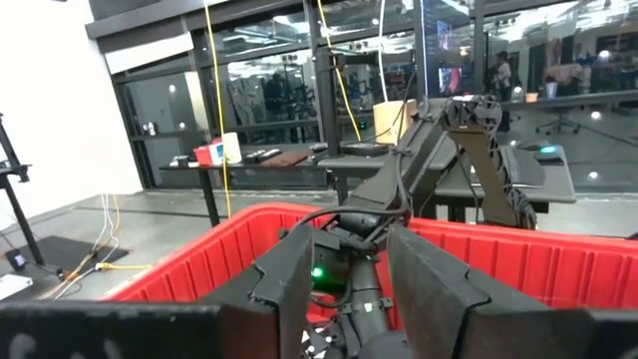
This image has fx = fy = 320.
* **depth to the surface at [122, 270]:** 252.8 centimeters
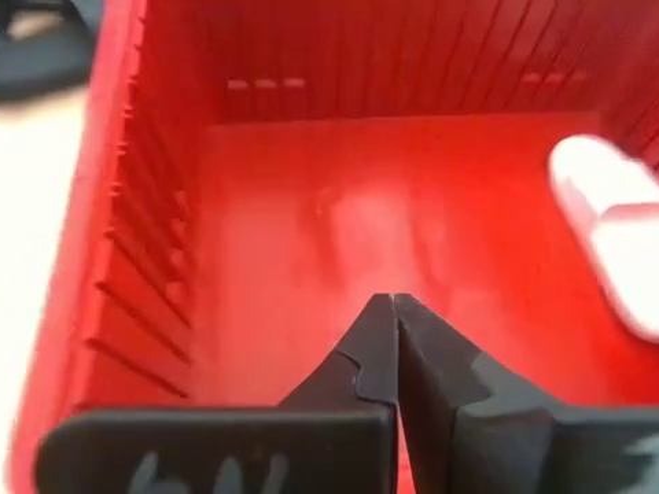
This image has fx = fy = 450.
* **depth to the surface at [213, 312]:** 44.9 centimeters
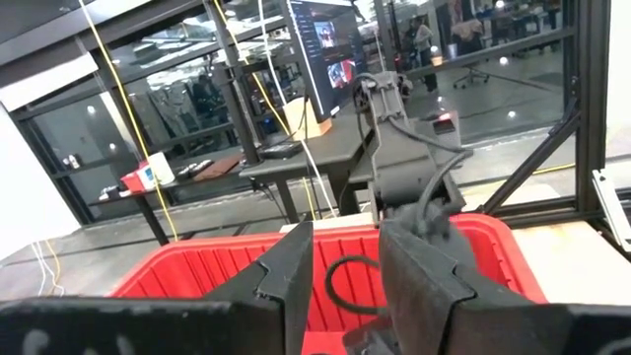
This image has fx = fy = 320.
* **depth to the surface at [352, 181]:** 103.6 centimeters
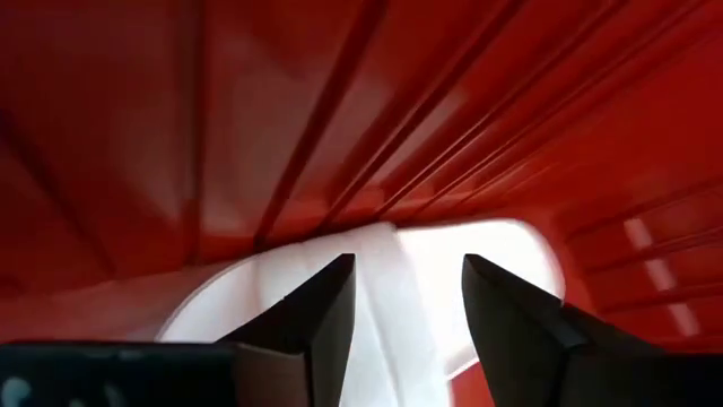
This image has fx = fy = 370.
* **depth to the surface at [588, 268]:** 29.6 centimeters
